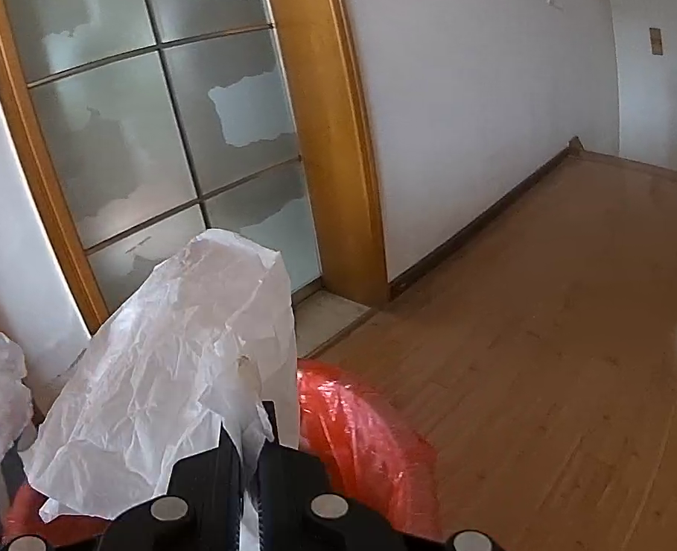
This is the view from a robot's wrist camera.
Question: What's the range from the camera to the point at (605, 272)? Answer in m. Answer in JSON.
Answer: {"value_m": 1.76}

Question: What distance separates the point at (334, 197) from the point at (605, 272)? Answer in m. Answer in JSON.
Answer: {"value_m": 1.22}

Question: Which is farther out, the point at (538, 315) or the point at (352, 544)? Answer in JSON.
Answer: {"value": "point at (538, 315)"}

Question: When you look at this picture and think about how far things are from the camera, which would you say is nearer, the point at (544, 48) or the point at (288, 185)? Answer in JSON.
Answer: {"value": "point at (288, 185)"}

